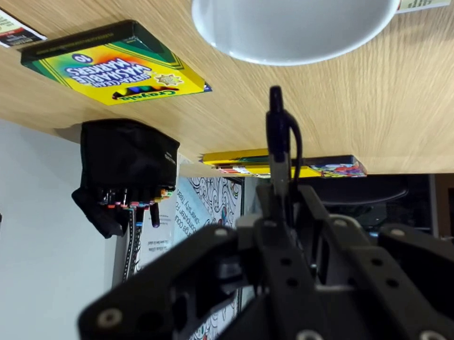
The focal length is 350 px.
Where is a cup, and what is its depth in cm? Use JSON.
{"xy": [293, 33], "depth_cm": 19.9}
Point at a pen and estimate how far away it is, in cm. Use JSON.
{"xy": [278, 137], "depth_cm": 14.4}
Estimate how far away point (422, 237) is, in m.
0.118
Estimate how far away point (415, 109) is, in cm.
52.2
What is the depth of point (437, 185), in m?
4.595
